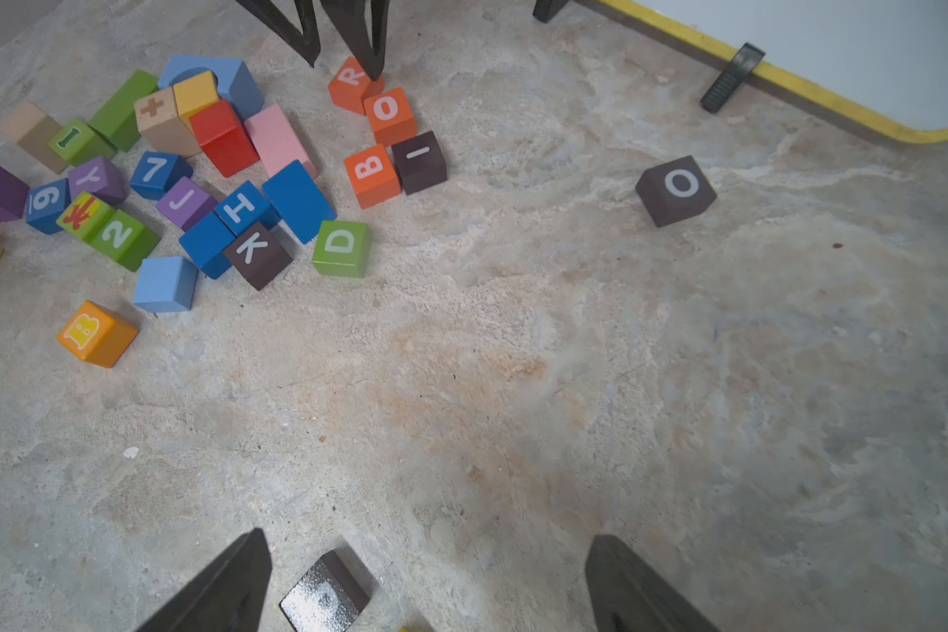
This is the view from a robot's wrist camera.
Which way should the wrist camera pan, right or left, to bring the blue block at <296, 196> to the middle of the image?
left
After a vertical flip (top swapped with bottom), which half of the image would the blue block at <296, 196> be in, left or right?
left
